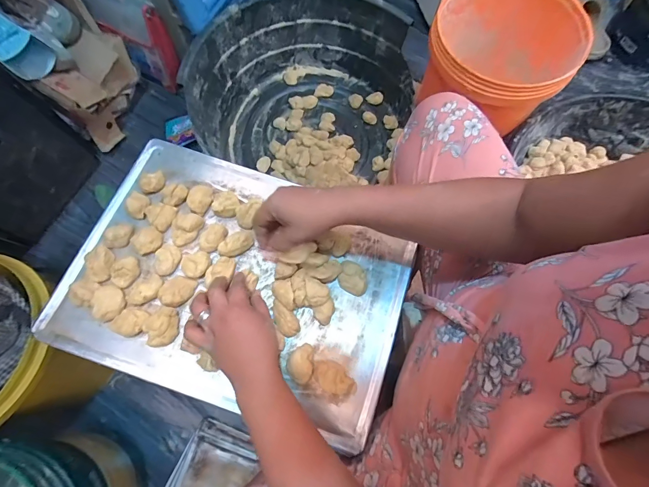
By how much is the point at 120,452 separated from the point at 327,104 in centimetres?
98.2

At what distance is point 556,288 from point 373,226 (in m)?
0.20

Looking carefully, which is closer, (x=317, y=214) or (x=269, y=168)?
(x=317, y=214)

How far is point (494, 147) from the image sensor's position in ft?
1.66

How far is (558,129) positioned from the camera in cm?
89.1

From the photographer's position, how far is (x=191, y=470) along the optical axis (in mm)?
692

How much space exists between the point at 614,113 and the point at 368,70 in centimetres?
64.6

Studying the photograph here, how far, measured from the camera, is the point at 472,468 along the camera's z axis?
22.0cm

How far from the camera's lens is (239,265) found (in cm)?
49.2

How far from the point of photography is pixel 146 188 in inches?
19.82

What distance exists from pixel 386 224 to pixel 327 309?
6.13 inches

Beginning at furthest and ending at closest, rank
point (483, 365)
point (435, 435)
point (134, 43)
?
point (134, 43), point (435, 435), point (483, 365)

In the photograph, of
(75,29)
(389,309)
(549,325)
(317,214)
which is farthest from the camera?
(75,29)

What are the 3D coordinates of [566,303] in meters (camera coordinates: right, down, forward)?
(0.162, 0.040, 0.226)

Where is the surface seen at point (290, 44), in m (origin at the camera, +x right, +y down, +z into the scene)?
(-0.094, -0.557, 0.947)

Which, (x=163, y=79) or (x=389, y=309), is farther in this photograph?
(x=163, y=79)

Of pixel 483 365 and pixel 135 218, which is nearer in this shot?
pixel 483 365

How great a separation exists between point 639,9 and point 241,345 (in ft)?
4.16

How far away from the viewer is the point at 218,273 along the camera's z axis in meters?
0.46

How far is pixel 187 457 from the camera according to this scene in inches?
27.11

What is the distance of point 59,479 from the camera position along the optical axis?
1.528 ft

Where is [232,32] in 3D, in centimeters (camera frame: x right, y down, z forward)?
(-22.8, -52.3, 83.7)

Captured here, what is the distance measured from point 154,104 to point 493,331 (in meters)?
1.11
